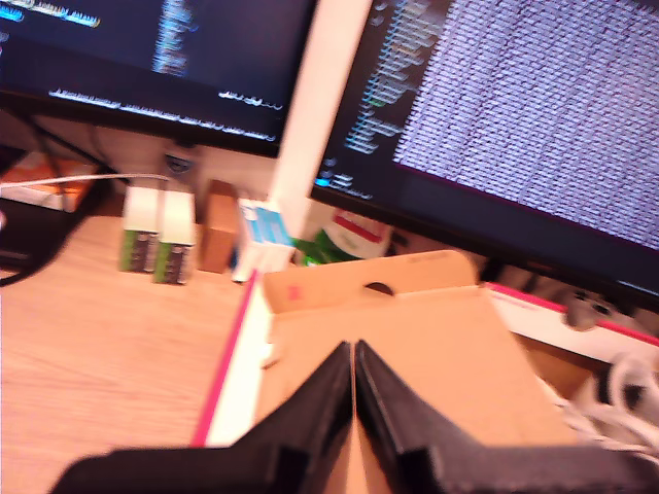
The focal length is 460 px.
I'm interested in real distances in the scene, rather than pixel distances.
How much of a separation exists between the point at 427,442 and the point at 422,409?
1.2cm

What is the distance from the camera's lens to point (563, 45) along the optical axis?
46.8 centimetres

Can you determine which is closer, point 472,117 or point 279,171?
point 472,117

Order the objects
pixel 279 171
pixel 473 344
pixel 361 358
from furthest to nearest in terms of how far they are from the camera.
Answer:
pixel 279 171, pixel 473 344, pixel 361 358

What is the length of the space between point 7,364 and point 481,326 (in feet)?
1.183

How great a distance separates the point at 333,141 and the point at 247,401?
0.973 ft

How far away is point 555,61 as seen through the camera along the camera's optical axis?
1.552 ft

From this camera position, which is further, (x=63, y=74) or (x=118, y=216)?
(x=118, y=216)

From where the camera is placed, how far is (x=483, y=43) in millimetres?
470

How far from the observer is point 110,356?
1.224 feet

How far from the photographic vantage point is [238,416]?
29.8 centimetres

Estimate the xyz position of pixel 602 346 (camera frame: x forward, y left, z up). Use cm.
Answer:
(45.6, -25.5, -8.8)

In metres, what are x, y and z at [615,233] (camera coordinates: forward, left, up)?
(0.526, -0.308, 0.027)

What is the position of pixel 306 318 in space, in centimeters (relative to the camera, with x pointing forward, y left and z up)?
(44.5, 3.4, -6.0)

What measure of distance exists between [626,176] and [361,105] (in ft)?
0.971

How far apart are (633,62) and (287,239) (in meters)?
0.407

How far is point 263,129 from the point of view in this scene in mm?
553

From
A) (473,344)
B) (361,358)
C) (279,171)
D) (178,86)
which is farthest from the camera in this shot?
(279,171)

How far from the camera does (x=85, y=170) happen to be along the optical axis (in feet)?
1.801

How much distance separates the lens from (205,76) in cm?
49.3

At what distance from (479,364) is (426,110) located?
275mm

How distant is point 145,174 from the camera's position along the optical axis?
0.559 meters

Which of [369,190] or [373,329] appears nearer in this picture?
[373,329]
